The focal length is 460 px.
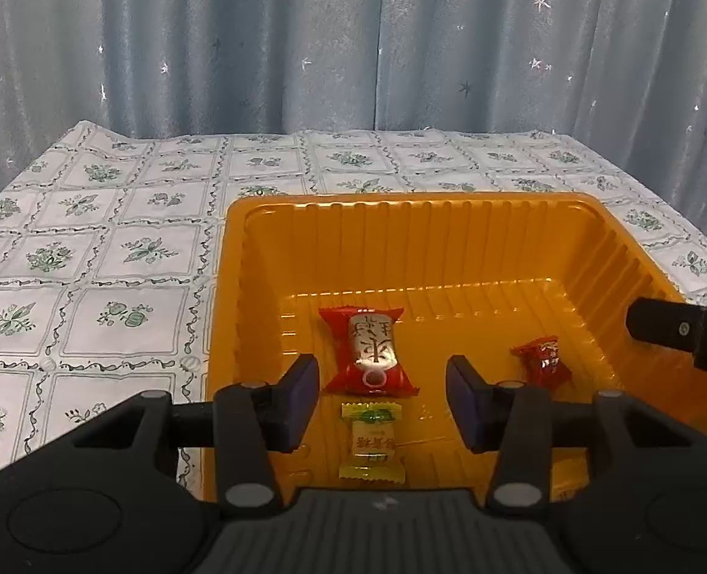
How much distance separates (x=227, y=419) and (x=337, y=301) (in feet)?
0.770

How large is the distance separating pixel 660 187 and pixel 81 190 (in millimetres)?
1015

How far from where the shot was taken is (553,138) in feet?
2.111

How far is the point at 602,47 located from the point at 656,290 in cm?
65.2

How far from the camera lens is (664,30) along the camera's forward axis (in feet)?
2.081

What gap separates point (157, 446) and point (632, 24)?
3.077 ft

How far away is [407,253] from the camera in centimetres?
31.8

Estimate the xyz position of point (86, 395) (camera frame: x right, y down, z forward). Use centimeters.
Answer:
(-16.3, 6.9, 24.0)

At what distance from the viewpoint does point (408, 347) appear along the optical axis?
0.953 feet

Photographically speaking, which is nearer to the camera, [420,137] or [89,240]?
[89,240]

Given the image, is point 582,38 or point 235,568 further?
point 582,38

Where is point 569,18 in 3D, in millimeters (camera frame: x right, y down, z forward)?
(330, -412, 560)

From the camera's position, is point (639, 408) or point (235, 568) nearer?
point (235, 568)

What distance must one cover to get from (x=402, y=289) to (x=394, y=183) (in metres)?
0.179

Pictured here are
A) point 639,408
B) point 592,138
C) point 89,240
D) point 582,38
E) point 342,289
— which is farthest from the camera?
point 592,138

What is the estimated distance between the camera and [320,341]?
291 mm

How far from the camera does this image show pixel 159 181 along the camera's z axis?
0.459m

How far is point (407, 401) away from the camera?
25.6 centimetres

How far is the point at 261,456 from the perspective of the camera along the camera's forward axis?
0.074 m

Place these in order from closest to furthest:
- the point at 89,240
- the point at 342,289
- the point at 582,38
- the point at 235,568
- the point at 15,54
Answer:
the point at 235,568 → the point at 342,289 → the point at 89,240 → the point at 15,54 → the point at 582,38

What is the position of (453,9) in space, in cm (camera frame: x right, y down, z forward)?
(14.6, -41.5, 58.6)

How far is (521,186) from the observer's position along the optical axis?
49.4 centimetres

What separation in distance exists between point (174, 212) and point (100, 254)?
87mm
